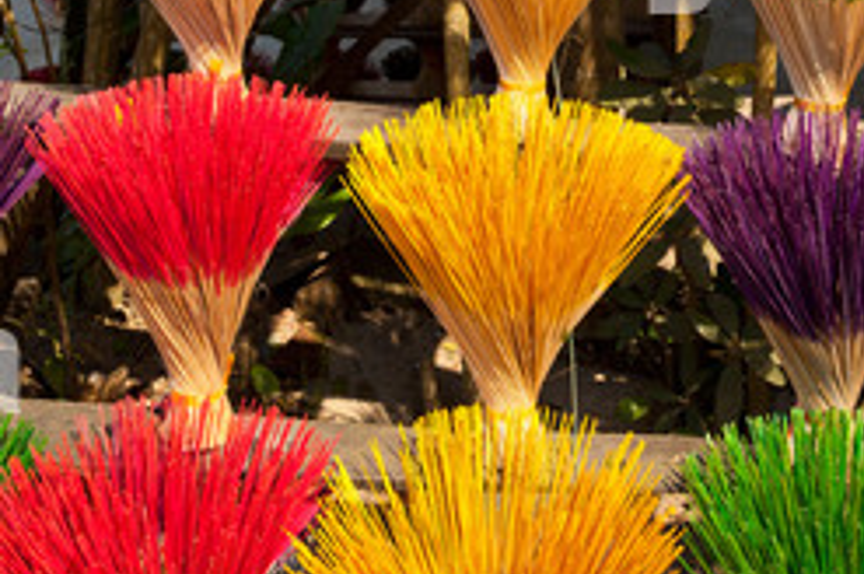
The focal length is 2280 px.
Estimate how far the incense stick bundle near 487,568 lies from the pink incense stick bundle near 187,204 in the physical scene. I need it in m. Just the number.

0.51

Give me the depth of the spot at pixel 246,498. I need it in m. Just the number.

2.21

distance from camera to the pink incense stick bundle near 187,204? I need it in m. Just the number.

2.38

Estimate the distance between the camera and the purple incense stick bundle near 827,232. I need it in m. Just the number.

2.39

